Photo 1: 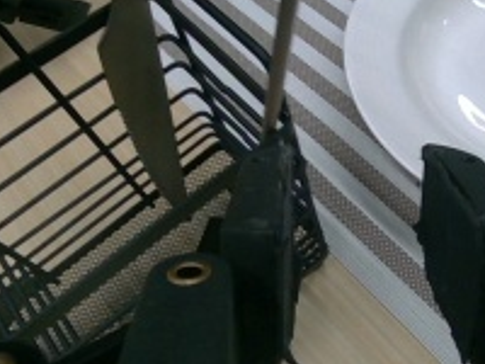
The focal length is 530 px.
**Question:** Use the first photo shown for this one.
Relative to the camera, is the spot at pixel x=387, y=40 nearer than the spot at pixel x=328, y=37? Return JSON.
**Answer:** {"value": true}

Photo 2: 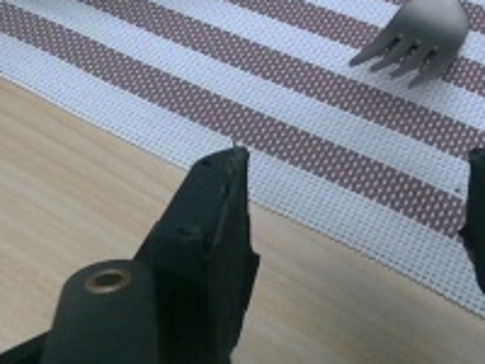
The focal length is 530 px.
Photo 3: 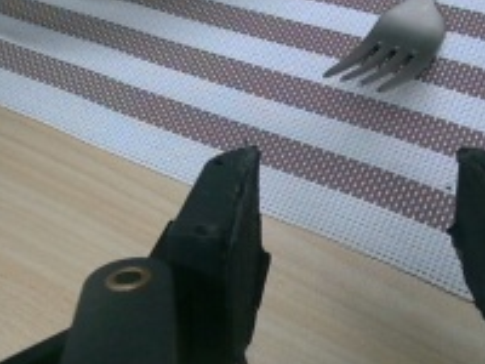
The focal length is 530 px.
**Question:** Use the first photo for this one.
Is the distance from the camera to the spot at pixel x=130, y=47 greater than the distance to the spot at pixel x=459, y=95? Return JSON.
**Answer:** {"value": false}

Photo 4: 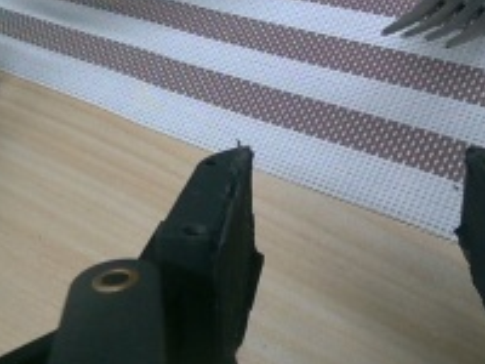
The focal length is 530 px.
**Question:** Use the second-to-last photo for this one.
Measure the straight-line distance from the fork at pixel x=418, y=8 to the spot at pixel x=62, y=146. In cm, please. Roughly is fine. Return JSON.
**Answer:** {"value_cm": 13}

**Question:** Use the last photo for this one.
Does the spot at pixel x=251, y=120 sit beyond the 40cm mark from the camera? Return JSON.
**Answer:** {"value": false}

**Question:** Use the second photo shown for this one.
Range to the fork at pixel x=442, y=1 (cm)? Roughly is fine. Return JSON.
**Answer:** {"value_cm": 16}

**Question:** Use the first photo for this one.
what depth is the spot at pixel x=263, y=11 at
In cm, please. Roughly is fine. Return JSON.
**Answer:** {"value_cm": 35}

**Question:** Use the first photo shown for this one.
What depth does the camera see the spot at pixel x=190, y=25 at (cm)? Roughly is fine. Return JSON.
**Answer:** {"value_cm": 18}

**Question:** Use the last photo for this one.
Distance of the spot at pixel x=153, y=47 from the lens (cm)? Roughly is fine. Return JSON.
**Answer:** {"value_cm": 19}

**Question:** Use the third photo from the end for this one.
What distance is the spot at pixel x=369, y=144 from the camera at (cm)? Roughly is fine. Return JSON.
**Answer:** {"value_cm": 15}

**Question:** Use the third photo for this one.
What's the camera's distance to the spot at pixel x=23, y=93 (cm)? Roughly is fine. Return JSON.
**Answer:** {"value_cm": 21}

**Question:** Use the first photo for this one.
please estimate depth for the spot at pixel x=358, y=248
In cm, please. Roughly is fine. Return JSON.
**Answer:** {"value_cm": 25}

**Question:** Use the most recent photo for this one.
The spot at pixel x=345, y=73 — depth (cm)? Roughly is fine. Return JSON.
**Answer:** {"value_cm": 15}

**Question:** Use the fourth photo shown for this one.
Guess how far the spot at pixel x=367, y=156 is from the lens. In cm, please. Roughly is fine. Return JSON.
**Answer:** {"value_cm": 14}

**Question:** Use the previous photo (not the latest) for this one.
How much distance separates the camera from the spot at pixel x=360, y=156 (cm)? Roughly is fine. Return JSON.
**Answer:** {"value_cm": 16}

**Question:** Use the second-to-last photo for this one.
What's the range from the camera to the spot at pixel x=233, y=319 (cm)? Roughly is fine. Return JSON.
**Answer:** {"value_cm": 7}

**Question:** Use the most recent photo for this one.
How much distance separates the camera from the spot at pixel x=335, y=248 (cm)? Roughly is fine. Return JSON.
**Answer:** {"value_cm": 13}

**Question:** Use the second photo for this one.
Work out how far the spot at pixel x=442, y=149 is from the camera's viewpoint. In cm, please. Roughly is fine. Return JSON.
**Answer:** {"value_cm": 14}

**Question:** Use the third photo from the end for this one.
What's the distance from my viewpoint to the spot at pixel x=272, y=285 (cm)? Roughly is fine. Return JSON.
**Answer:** {"value_cm": 14}

